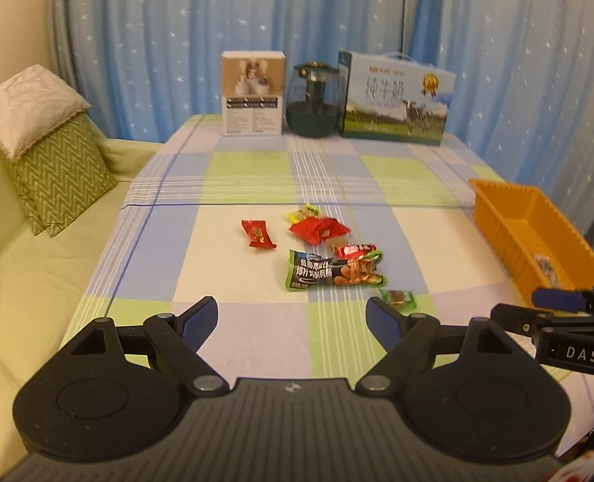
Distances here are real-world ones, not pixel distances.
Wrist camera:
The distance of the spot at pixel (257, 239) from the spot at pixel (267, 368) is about 157 mm.
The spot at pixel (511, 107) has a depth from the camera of 672 mm.
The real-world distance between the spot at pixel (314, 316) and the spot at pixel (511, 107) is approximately 945 mm.
